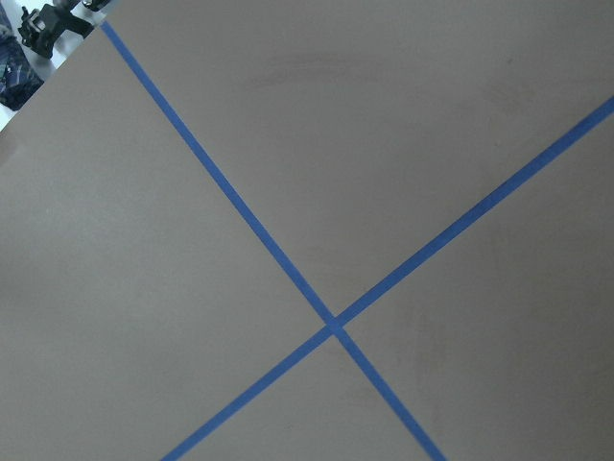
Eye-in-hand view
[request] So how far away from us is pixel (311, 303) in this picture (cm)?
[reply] Around 40.6 cm
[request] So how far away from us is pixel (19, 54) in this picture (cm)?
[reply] Around 59.0 cm
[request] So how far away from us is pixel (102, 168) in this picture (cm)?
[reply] Around 47.1 cm
